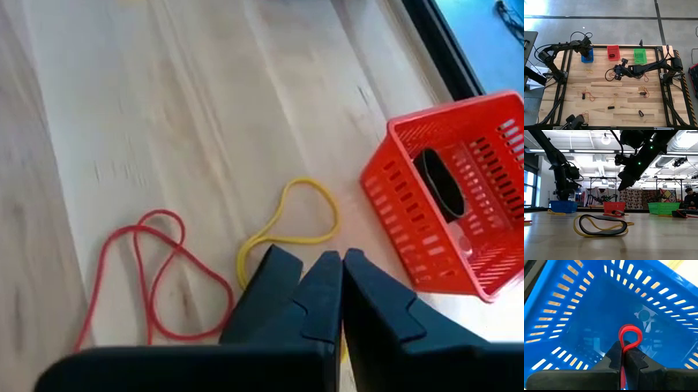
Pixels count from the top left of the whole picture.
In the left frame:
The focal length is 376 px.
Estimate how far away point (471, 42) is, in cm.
223.9
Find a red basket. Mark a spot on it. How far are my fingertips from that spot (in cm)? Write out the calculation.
Where the fingertips would meet: at (345, 265), depth ≈ 10.9 cm
Red basket: at (476, 208), depth ≈ 30.1 cm
Forward = object depth − fingertip depth = 30.1 − 10.9 = 19.2 cm
Right of the fingertips ≈ 12.4 cm
Down from the fingertips ≈ -1.4 cm
Distance = √(forward² + right² + down²) = √(19.2² + 12.4² + (-1.4)²) = 22.9 cm
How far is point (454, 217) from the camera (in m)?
0.257
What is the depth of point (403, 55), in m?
0.342
